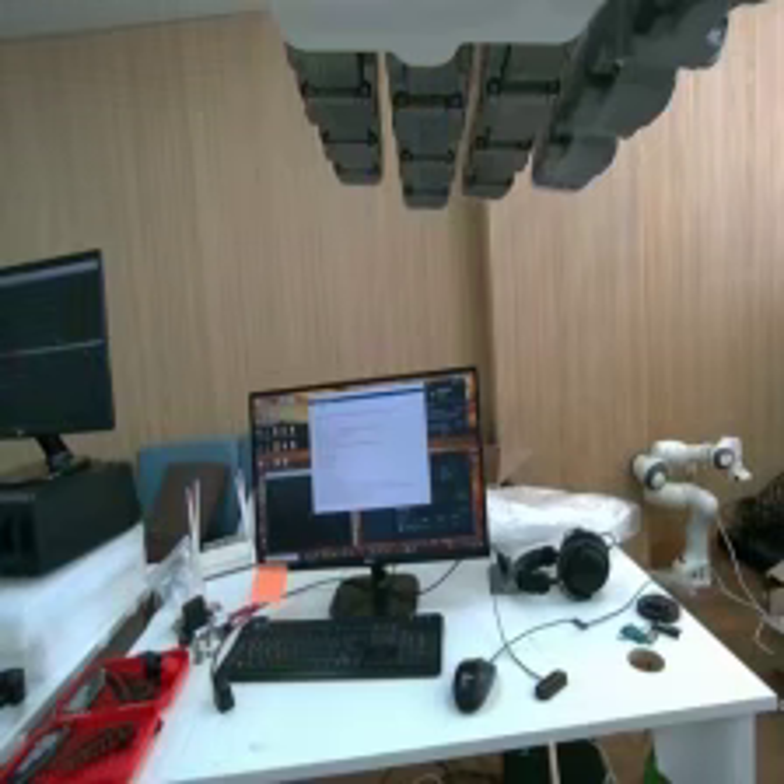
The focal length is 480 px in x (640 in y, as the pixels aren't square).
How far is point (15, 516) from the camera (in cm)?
105.3
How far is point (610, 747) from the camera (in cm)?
167.2
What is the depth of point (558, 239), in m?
2.621
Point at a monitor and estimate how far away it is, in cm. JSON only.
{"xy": [376, 474], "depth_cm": 109.8}
